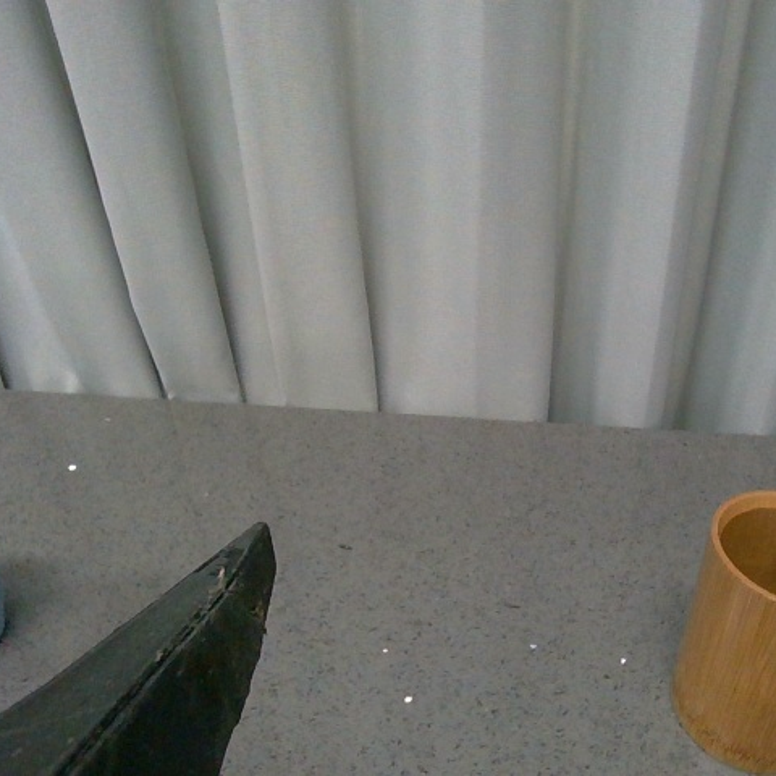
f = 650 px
To reach the bamboo holder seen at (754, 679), the hand has to go right.
Only counting the approach direction, the bamboo holder is forward of the fingertip plane by 4.8 inches.
